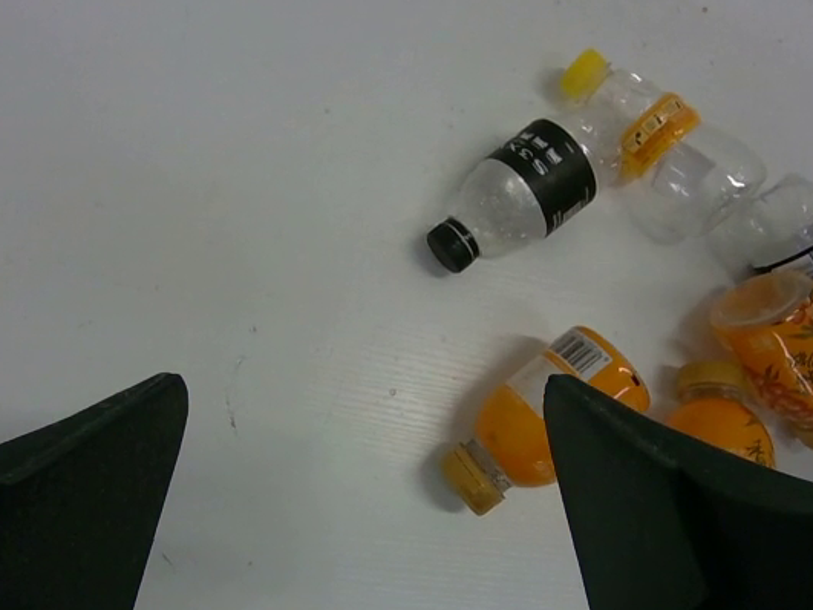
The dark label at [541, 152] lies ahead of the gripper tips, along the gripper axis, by 21.8 centimeters.
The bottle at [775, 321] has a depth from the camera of 35.2 centimeters.
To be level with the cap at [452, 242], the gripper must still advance 18.0 centimeters.
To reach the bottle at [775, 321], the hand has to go right.
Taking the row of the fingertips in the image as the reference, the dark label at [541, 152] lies above it.
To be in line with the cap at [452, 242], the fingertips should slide 4.5 centimeters to the right.
